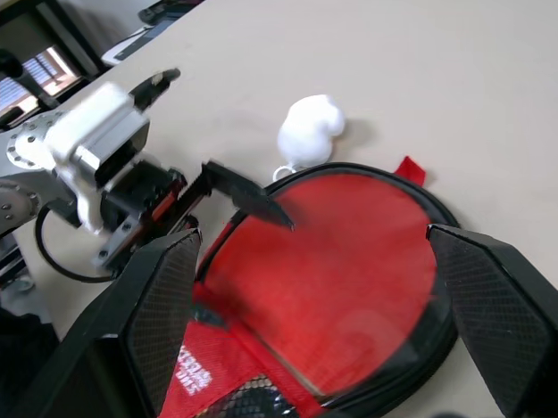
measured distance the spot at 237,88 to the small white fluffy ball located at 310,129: 6 inches
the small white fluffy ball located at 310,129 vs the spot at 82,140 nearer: the spot at 82,140
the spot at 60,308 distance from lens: 11 inches
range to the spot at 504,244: 3 inches
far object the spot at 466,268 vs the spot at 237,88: the spot at 237,88
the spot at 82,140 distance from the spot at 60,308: 7 inches
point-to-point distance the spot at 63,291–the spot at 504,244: 13 inches
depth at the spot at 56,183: 10 inches
